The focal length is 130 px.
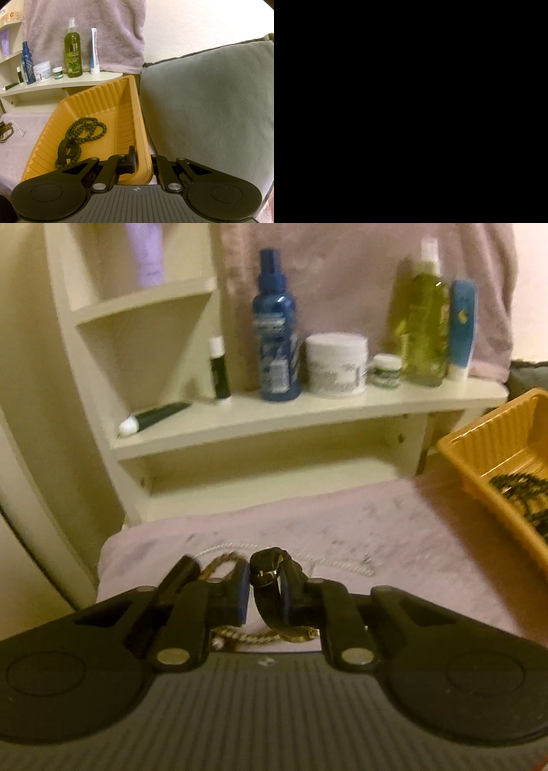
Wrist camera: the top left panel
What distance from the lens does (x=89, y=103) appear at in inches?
12.25

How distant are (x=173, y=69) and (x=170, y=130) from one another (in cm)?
11.5

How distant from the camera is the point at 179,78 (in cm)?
20.7

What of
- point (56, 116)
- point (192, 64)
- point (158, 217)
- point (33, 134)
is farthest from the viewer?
point (33, 134)

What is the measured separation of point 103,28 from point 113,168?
36.4 cm

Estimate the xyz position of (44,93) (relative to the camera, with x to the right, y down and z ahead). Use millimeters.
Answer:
(-367, -92, 394)

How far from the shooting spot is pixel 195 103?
0.17 m

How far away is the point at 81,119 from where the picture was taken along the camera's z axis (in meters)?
0.30

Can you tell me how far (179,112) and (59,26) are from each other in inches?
15.96

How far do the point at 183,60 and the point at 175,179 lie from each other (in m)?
0.23

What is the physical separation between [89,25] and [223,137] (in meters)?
0.41

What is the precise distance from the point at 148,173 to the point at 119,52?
347 mm

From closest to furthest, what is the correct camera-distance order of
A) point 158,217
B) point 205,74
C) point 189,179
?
point 158,217 < point 189,179 < point 205,74

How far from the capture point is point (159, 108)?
238 millimetres

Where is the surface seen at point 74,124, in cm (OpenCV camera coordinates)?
(-15.8, 1.7, 28.8)

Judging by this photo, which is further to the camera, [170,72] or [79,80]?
[79,80]

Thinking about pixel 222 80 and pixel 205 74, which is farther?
pixel 205 74

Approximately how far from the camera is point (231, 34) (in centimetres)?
33.3

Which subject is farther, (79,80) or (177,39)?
(177,39)

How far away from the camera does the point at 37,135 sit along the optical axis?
26.1 cm

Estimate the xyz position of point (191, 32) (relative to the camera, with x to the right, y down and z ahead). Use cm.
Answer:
(18.3, -29.6, 34.7)

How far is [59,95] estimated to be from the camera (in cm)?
40.8

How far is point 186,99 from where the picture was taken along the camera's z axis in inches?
7.46
